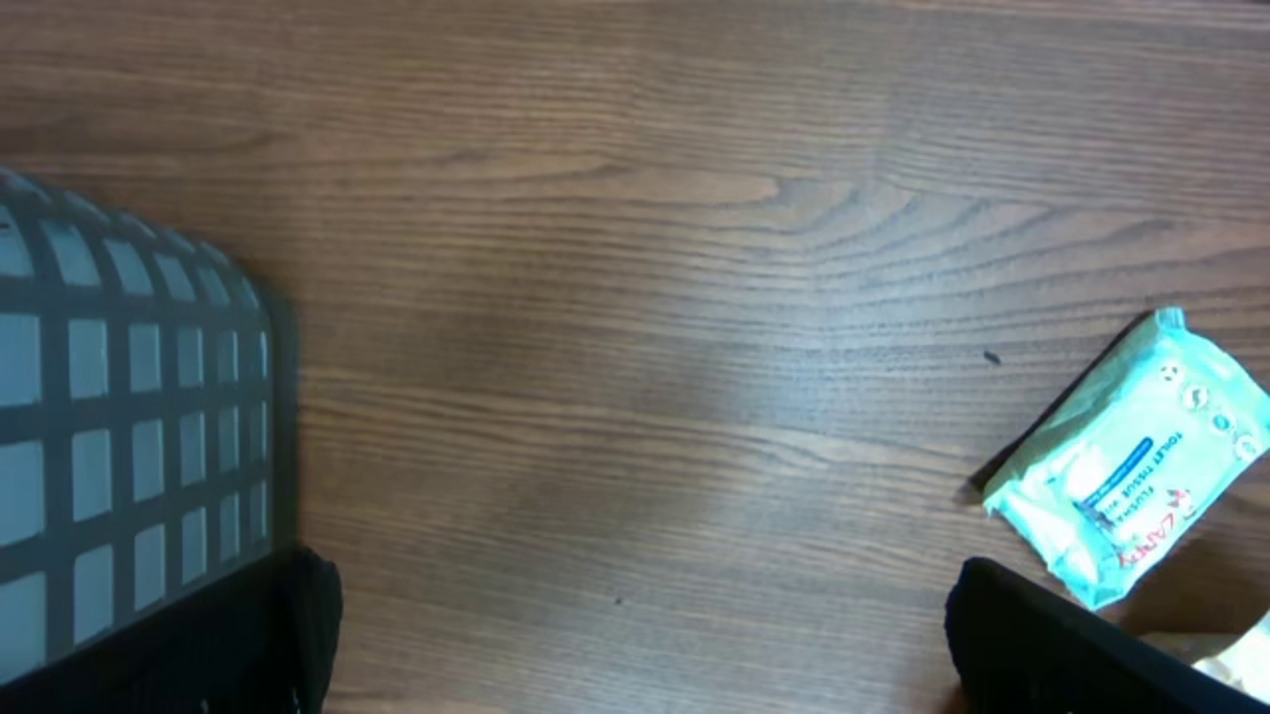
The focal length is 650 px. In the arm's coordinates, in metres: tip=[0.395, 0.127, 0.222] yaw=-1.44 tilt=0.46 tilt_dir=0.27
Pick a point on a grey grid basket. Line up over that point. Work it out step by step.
Grey grid basket: pixel (133, 316)
Spot straight below the gripper: (665, 426)
Gap right in the image ≈ -0.175 m
Gap up in the image ≈ 0.045 m
Image right, in the arm's axes = (cos(yaw), sin(yaw)) = (cos(-1.44), sin(-1.44)) = (0.130, -0.991)
Image up, in the arm's axes = (-sin(yaw), cos(yaw)) = (0.991, 0.130)
Move = gap right × image right + gap up × image up = -0.175 × (0.130, -0.991) + 0.045 × (0.991, 0.130) = (0.022, 0.179) m
New position = tip + move = (0.395, 0.127) + (0.022, 0.179) = (0.417, 0.306) m
Length of the move = √(0.022² + 0.179²) = 0.180 m
Lined up before moving (within 0.02 m)? 0.180 ≥ 0.02, so no
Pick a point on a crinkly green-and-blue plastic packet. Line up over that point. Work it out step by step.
Crinkly green-and-blue plastic packet: pixel (1126, 465)
Spot straight below the gripper: (665, 426)
Gap right in the image ≈ 0.203 m
Gap up in the image ≈ -0.010 m
Image right, in the arm's axes = (cos(yaw), sin(yaw)) = (cos(-1.44), sin(-1.44)) = (0.130, -0.991)
Image up, in the arm's axes = (-sin(yaw), cos(yaw)) = (0.991, 0.130)
Move = gap right × image right + gap up × image up = 0.203 × (0.130, -0.991) + (-0.010) × (0.991, 0.130) = (0.016, -0.202) m
New position = tip + move = (0.395, 0.127) + (0.016, -0.202) = (0.411, -0.075) m
Length of the move = √(0.016² + (-0.202)²) = 0.203 m
Lined up before moving (within 0.02 m)? 0.203 ≥ 0.02, so no
